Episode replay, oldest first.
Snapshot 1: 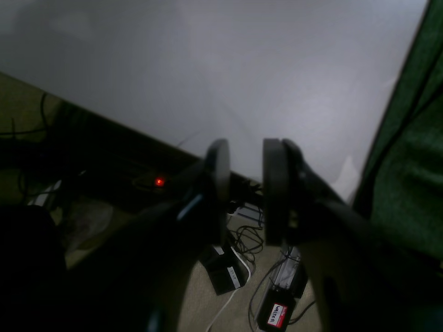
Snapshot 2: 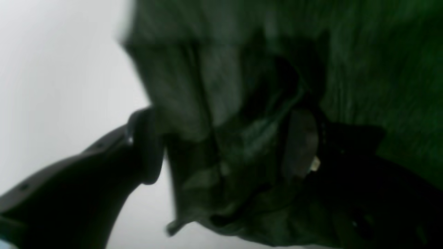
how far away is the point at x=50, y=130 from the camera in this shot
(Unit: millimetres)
~166 mm
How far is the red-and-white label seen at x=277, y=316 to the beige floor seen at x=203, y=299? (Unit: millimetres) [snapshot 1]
~256 mm
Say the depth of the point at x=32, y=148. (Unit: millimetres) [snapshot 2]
~176 mm
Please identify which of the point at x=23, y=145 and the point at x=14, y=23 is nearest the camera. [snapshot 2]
the point at x=14, y=23
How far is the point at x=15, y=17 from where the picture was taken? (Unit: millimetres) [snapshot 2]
~128 mm
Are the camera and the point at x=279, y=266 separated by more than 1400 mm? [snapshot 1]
no
